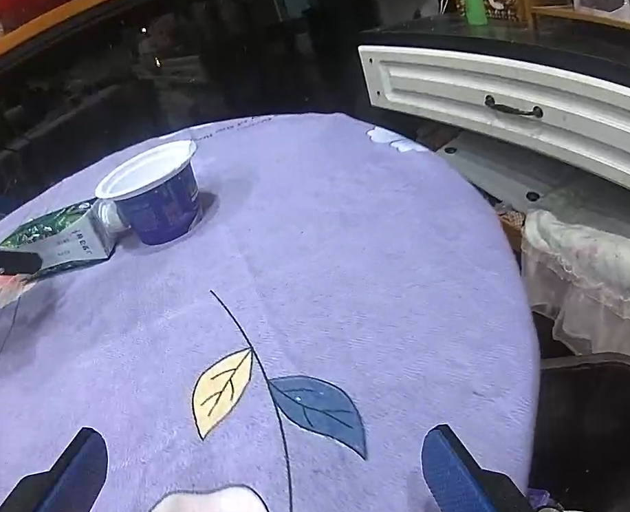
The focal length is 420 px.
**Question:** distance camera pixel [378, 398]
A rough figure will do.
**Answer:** Approx. 17cm.

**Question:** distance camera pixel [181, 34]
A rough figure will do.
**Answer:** Approx. 204cm.

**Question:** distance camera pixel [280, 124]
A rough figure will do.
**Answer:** Approx. 50cm.

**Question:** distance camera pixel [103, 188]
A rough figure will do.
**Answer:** Approx. 32cm.

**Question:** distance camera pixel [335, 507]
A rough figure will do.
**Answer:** Approx. 14cm.

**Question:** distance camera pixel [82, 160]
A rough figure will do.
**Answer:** Approx. 155cm.

